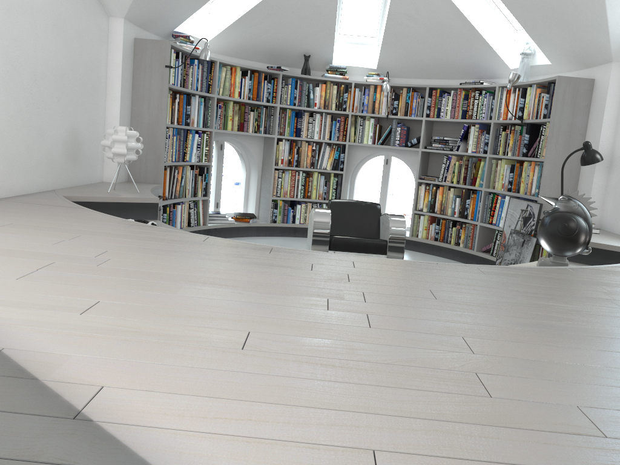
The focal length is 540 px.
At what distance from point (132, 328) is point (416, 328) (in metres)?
0.82

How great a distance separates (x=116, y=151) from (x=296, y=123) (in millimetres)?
3065

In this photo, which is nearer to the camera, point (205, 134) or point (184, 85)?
point (184, 85)

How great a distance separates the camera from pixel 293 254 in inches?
99.8

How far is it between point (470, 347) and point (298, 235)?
550 centimetres

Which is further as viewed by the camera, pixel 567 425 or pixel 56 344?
pixel 56 344

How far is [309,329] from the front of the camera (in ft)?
5.04

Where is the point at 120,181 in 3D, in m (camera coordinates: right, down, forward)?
(-1.79, -0.33, 5.07)

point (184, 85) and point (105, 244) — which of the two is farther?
point (184, 85)

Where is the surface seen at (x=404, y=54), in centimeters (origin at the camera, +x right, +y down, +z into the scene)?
(116, -199, 660)

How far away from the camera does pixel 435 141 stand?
6.58 m

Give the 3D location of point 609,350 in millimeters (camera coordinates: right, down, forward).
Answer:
(889, 397, 1593)

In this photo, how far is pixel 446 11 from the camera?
5743 millimetres

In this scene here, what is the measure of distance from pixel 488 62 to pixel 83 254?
5298 mm

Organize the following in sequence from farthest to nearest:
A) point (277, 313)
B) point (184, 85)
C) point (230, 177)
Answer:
point (230, 177), point (184, 85), point (277, 313)

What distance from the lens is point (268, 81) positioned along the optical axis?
657 cm

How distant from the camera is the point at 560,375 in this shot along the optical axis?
53.9 inches

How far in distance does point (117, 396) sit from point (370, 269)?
4.81ft

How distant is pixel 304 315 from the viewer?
5.42 ft

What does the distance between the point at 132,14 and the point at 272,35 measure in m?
1.94

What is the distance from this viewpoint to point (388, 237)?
15.4ft

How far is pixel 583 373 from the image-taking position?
139 centimetres

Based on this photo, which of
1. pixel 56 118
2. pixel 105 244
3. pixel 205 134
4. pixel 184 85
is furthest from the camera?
pixel 205 134
